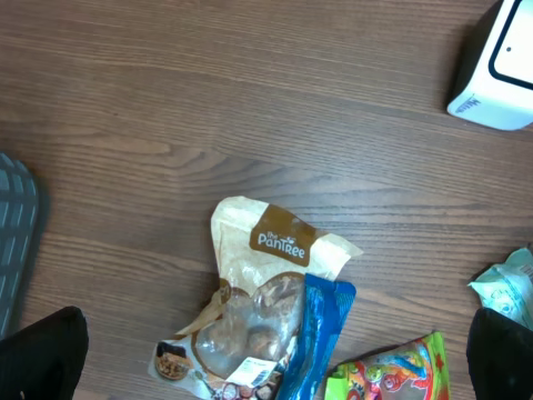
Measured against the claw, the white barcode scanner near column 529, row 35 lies right.
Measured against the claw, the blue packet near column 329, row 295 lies right.
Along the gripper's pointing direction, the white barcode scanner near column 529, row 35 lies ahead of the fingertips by 32 cm.
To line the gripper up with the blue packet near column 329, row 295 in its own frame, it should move 6 cm right and 18 cm down.
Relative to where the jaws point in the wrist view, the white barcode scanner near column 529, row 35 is 6 cm up.
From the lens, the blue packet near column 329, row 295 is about 38 cm away.
